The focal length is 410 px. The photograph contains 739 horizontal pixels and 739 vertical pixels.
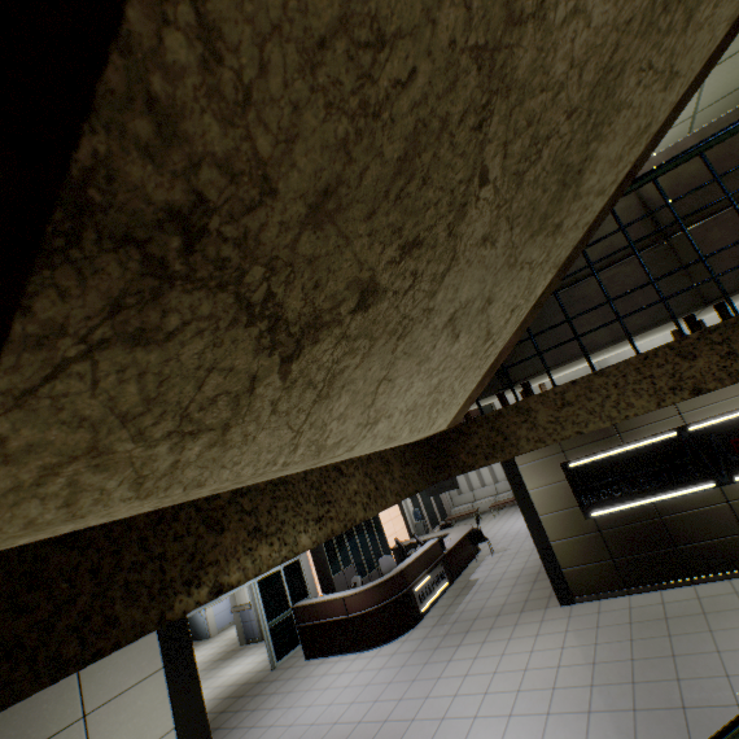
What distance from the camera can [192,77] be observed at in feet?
1.77

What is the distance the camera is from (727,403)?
21.7 feet

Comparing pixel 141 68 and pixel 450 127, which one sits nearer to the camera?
pixel 141 68

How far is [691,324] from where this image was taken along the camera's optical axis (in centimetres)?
237

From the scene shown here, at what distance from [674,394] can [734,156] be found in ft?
4.72

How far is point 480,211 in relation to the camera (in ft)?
4.20

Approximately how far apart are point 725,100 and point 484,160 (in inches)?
311

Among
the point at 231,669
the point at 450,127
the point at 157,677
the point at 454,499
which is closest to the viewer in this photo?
the point at 450,127

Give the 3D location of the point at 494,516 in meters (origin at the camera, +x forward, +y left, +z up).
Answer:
(17.99, -5.46, -6.38)

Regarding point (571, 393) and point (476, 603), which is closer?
point (571, 393)

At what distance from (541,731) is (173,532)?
19.2 feet

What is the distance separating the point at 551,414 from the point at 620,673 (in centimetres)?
521

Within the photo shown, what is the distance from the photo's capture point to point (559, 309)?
2.71 metres

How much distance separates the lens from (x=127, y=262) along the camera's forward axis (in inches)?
24.7

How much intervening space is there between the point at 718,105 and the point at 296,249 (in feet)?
28.0

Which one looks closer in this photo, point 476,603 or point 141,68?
point 141,68

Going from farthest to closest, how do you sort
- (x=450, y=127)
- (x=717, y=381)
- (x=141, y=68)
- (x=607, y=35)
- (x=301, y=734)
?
(x=301, y=734) → (x=717, y=381) → (x=607, y=35) → (x=450, y=127) → (x=141, y=68)

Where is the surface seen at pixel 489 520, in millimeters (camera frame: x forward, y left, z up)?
(17982, -5228, -6545)

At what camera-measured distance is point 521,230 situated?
1.60 meters

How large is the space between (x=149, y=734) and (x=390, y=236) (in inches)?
184

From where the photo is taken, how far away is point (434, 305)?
1.45 metres

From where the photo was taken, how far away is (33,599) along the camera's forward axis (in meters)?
0.95

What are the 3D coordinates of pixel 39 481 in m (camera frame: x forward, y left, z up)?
(0.75, 0.58, -0.20)
